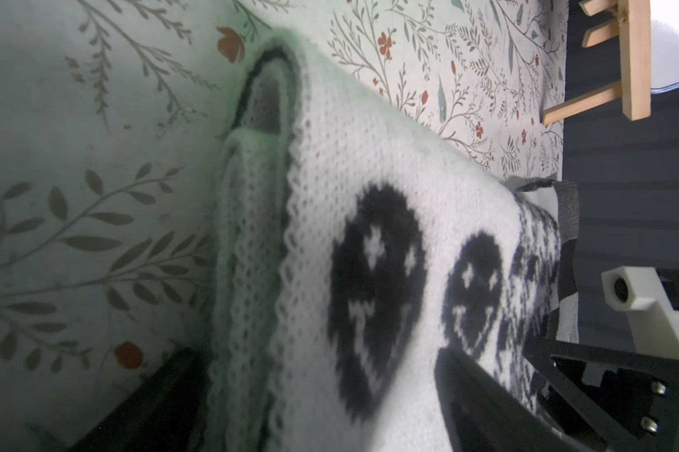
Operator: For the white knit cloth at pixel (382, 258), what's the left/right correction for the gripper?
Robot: right: 1.9 cm
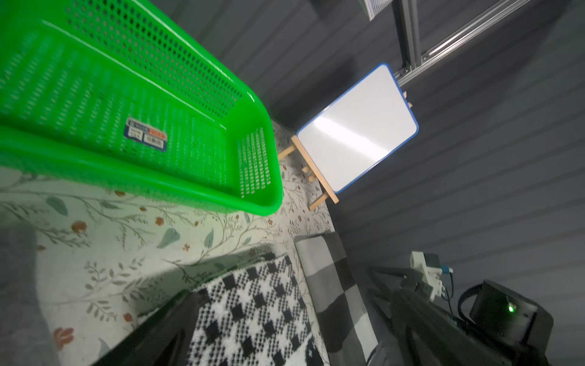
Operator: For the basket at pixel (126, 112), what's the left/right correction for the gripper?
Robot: left: 23.6 cm
